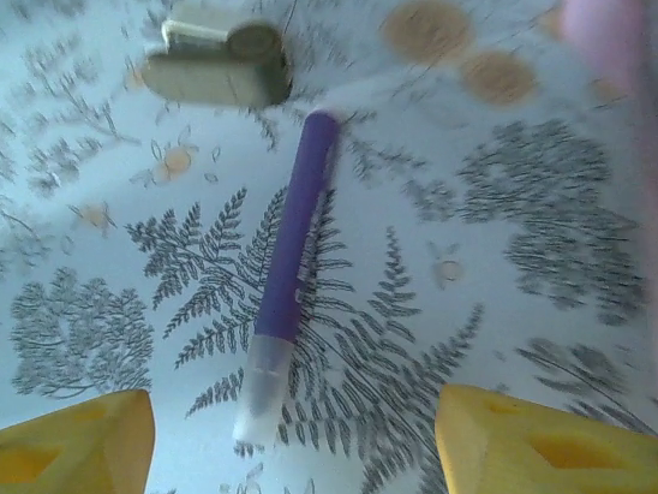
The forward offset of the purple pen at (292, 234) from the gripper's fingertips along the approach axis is 3.6 inches.
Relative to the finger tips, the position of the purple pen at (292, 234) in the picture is higher.
